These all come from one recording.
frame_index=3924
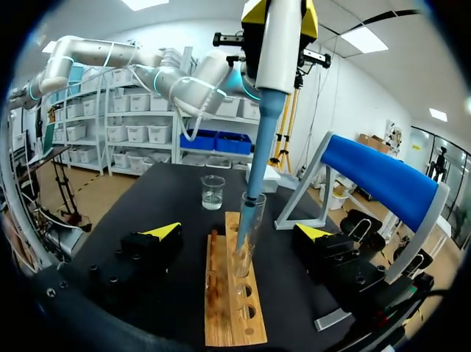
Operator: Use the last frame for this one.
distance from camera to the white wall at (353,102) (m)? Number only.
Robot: 2.24
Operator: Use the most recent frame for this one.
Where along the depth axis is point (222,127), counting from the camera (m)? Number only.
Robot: 2.25
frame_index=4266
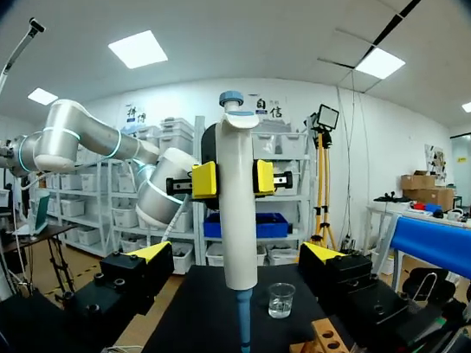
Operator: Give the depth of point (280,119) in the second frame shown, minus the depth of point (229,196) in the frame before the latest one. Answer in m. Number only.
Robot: 1.86
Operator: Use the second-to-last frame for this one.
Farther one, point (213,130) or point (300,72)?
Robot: point (213,130)
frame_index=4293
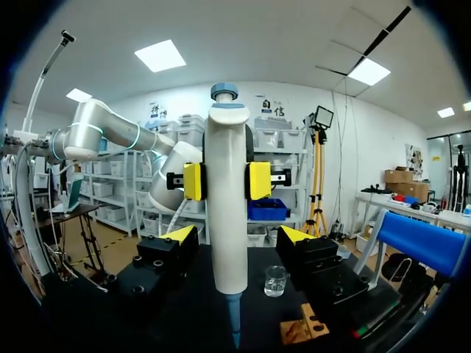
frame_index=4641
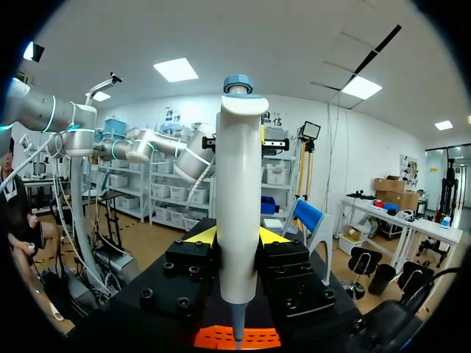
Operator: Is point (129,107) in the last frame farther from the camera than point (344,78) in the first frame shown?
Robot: yes
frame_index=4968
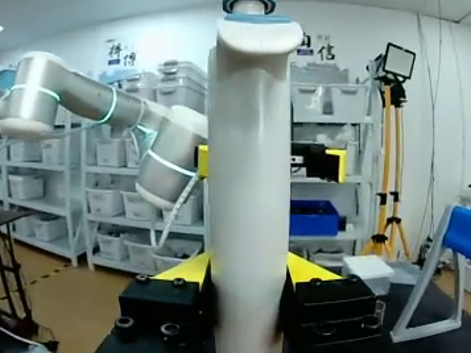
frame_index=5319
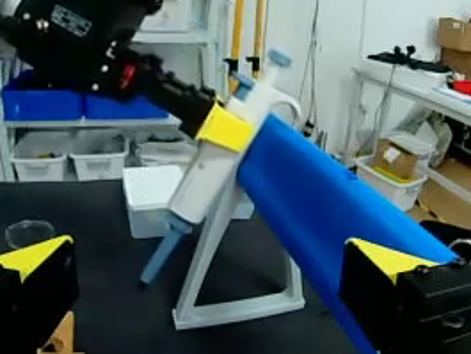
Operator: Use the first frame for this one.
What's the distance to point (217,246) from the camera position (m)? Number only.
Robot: 0.29
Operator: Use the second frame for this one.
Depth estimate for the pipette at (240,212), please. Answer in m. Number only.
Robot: 0.12
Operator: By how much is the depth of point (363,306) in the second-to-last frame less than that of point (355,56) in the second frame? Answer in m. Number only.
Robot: 1.48
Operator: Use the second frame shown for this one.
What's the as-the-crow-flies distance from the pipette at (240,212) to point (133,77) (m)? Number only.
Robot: 2.93
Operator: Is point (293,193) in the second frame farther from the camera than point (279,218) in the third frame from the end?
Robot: no
